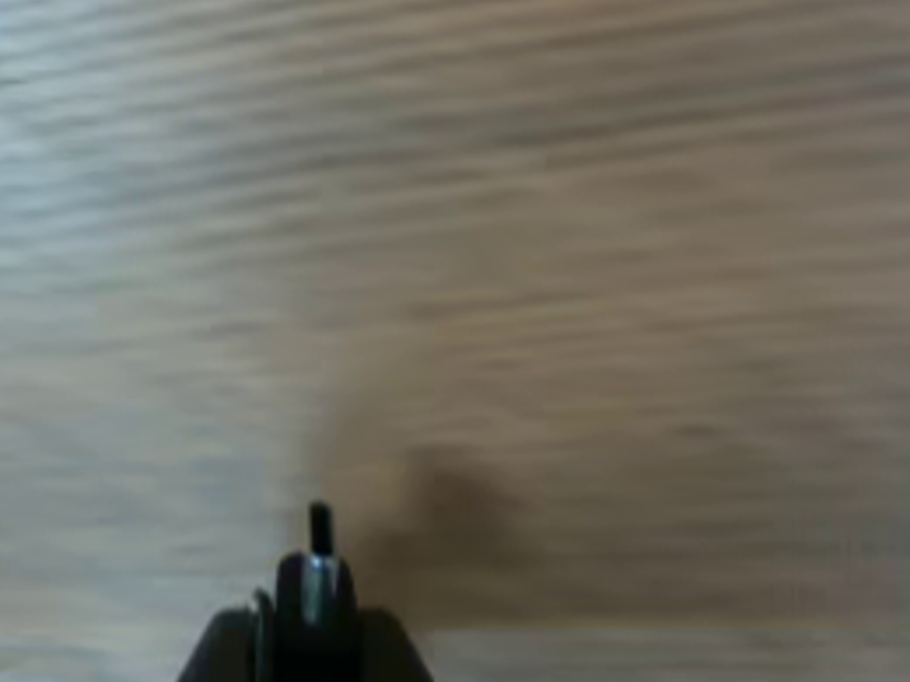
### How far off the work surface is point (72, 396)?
0.000 meters.

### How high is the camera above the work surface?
0.091 meters.

